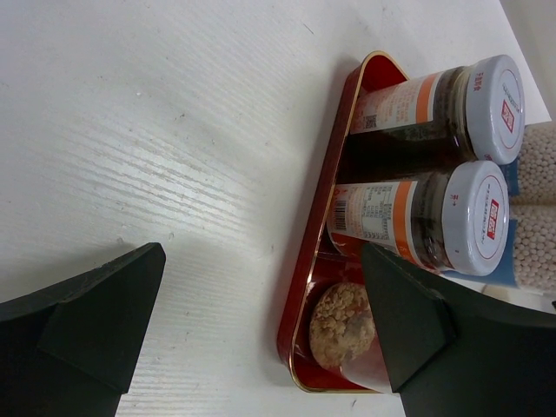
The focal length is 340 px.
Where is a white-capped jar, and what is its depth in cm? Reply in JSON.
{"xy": [443, 221], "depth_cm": 17.0}
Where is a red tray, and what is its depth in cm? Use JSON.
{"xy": [321, 268], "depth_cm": 23.8}
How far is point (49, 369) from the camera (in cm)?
7.7
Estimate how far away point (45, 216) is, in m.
0.13
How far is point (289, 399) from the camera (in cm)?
22.2
